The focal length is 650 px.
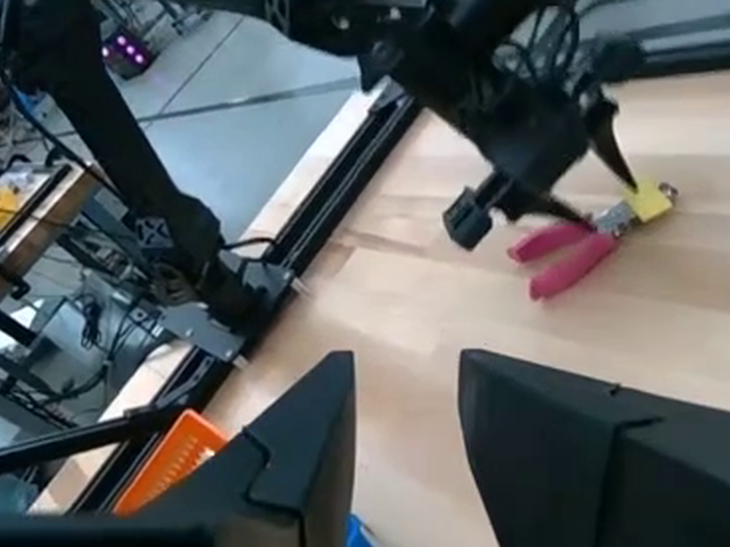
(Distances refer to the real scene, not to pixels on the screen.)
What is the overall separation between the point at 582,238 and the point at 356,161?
0.36 meters

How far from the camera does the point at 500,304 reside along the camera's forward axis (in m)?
0.54

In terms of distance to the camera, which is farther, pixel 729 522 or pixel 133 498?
pixel 133 498

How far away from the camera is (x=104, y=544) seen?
0.112 ft

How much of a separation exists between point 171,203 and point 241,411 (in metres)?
0.22

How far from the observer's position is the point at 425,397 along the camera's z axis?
52.1 cm

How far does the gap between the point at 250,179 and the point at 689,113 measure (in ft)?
9.09

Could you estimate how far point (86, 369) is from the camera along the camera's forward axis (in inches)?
99.69

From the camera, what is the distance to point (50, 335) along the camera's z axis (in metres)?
2.90

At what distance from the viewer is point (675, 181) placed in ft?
1.68

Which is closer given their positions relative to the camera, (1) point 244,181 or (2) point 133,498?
(2) point 133,498

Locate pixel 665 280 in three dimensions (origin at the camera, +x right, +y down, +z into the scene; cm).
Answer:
(21.3, 0.5, 46.0)

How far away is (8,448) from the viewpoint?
0.58m

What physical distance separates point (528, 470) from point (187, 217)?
1.978ft

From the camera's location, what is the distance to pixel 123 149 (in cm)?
57.6

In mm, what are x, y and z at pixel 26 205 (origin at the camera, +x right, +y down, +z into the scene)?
(-964, -196, 1813)

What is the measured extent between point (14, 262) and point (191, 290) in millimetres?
1220

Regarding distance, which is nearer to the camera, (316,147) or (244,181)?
(316,147)

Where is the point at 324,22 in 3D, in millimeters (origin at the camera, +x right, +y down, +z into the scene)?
(-27, -167, 427)

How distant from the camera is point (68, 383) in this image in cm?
255.0

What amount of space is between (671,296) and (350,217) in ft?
1.31

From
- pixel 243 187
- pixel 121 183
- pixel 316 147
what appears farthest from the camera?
pixel 243 187

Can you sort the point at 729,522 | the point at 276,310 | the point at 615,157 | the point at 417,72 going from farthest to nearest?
the point at 276,310 → the point at 615,157 → the point at 417,72 → the point at 729,522
